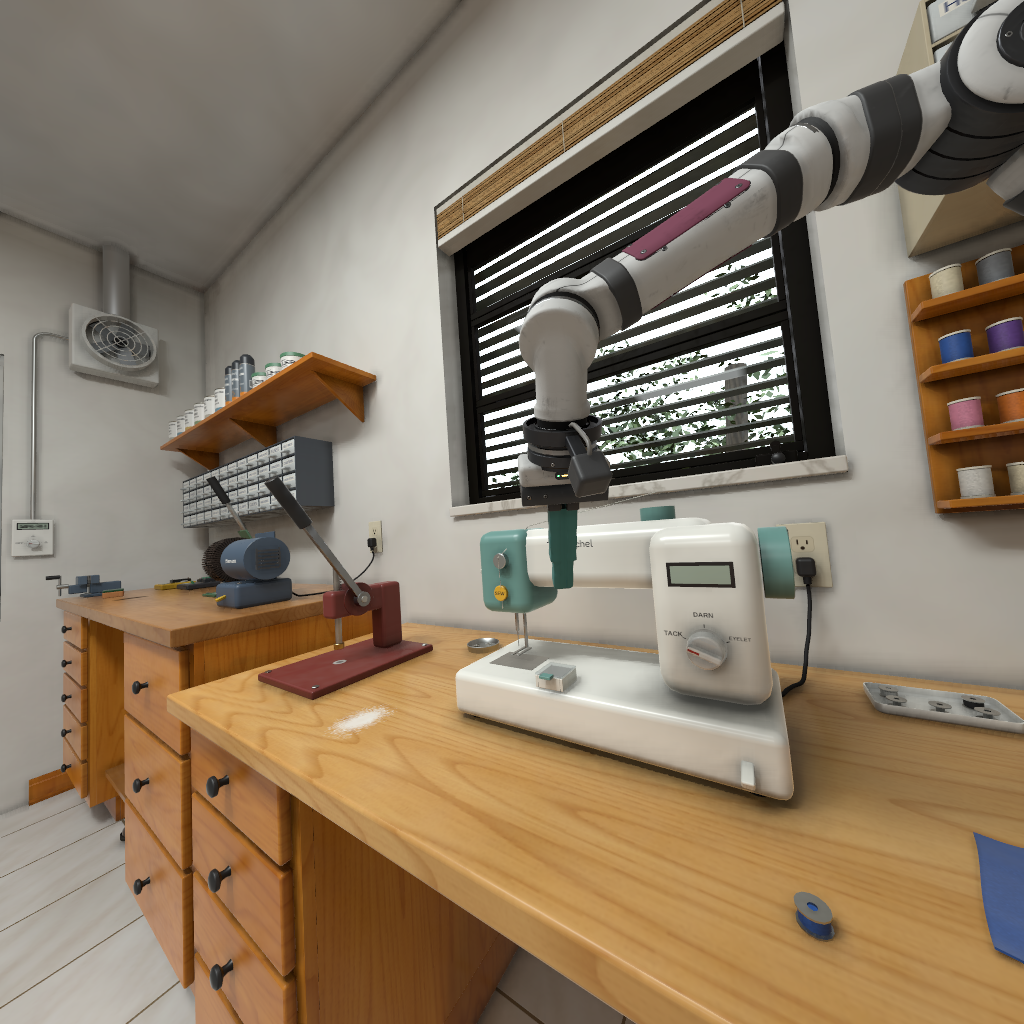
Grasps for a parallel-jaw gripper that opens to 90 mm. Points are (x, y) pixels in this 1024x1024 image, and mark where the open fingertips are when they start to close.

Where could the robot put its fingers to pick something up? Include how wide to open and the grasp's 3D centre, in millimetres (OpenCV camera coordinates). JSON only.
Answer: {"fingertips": [[776, 905], [857, 939]], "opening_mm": 42, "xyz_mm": [202, 274, 244]}

